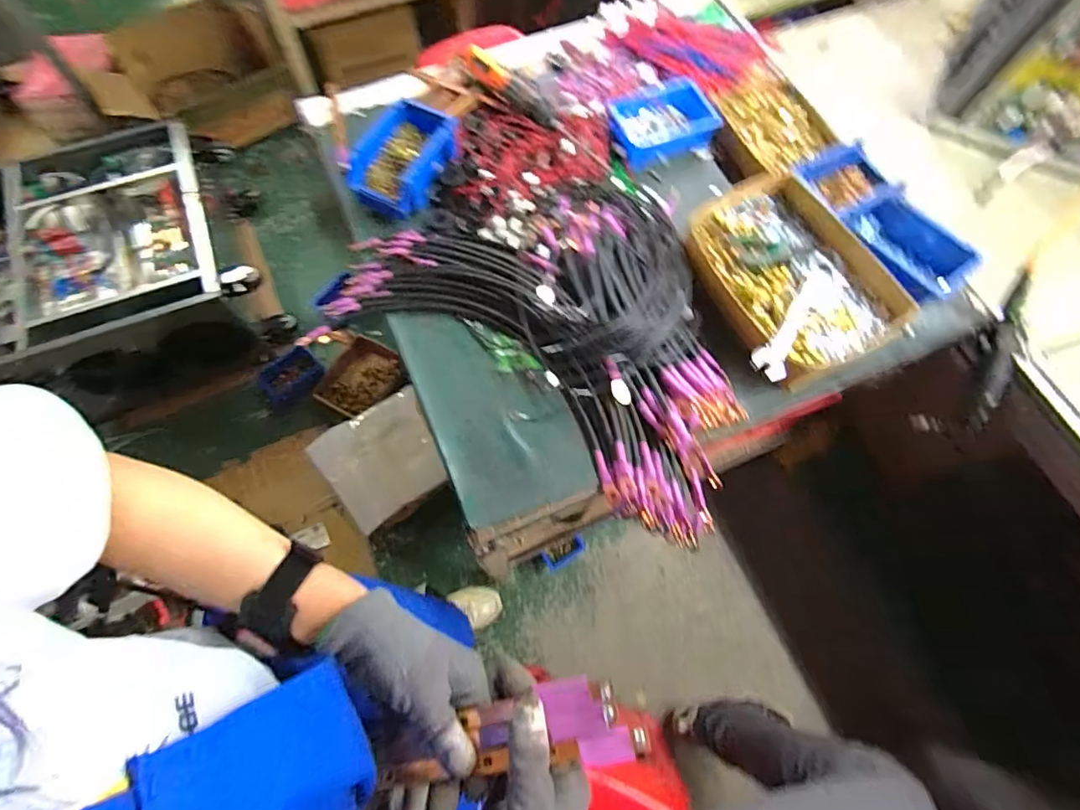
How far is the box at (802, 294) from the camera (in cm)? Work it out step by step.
Endpoints: (740, 183), (849, 360)
Actual size ≈ 27.3 cm
Size in pixels = √((849 − 740)² + (360 − 183)²) = 208 px
Focal length ≈ 530 px
Depth = focal length × actual size / size in pixels = 530 × 27.3 / 208 = 69.6 cm
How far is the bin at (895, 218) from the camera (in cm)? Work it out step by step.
Endpoints: (819, 152), (958, 291)
Actual size ≈ 26.8 cm
Size in pixels = √((958 − 819)² + (291 − 152)²) = 197 px
Depth = focal length × actual size / size in pixels = 530 × 26.8 / 197 = 72.1 cm
